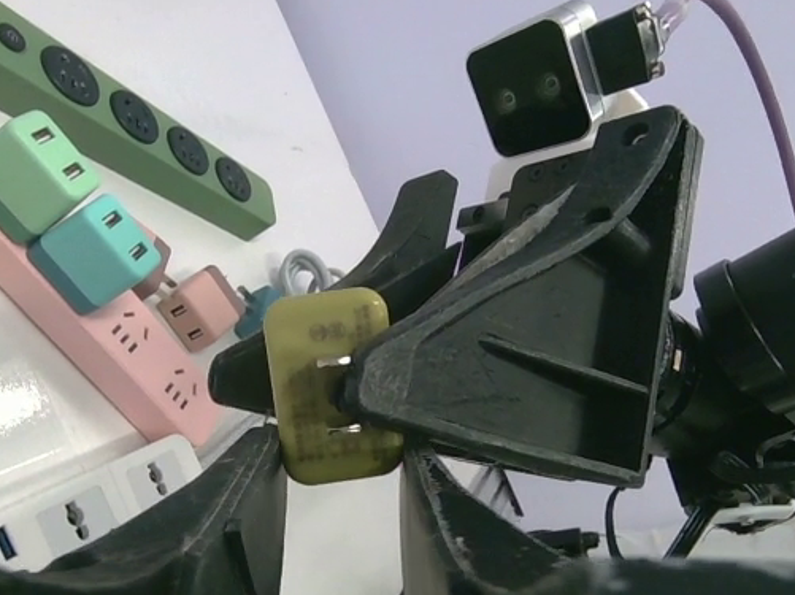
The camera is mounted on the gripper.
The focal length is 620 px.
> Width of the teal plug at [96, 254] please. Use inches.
2.0
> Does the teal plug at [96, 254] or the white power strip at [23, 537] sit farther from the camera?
teal plug
